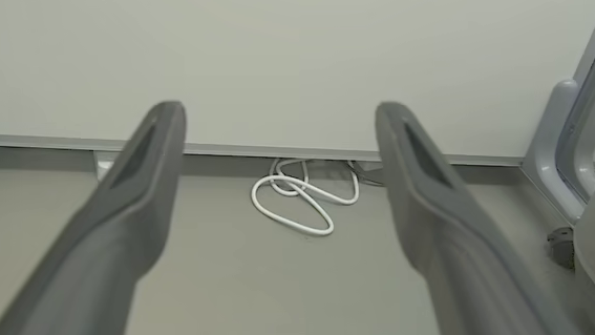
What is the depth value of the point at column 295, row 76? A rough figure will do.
It's about 759 millimeters away.
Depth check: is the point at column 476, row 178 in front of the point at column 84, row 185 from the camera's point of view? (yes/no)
No
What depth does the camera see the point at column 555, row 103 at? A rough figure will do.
Depth: 848 millimeters.
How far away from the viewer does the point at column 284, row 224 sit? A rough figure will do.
It's 818 millimeters away.
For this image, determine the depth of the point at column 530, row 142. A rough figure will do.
Its depth is about 901 millimeters.
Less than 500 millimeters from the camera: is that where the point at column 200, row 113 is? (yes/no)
No
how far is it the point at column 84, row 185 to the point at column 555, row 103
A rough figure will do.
Around 778 millimeters, point to point.
